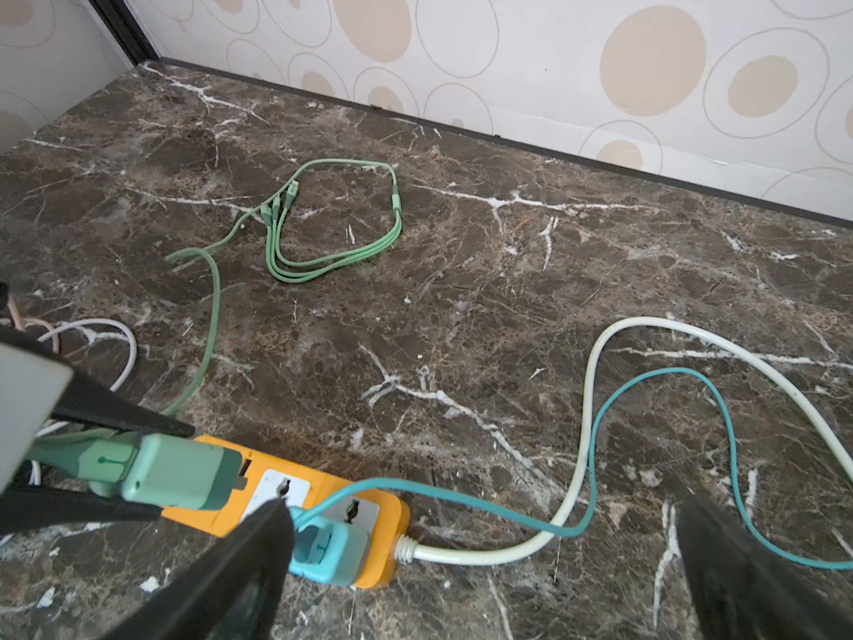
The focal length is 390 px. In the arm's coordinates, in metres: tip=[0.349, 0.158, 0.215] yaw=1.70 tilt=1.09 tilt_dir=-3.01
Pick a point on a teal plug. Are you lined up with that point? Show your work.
Teal plug: at (332, 544)
Spot straight below the gripper: (484, 567)
Gap right in the picture ≈ -0.076 m
Gap up in the picture ≈ 0.007 m
Picture right, in the arm's axes = (cos(yaw), sin(yaw)) = (cos(1.70), sin(1.70)) = (-0.129, 0.992)
Picture up, in the arm's axes = (-sin(yaw), cos(yaw)) = (-0.992, -0.129)
Move = gap right × picture right + gap up × picture up = -0.076 × (-0.129, 0.992) + 0.007 × (-0.992, -0.129) = (0.003, -0.076) m
Goal = tip + move = (0.349, 0.158) + (0.003, -0.076) = (0.352, 0.082) m
Distance to move = √(0.003² + (-0.076)²) = 0.076 m
Lined up (within 0.02 m)? 0.076 ≥ 0.02, so no
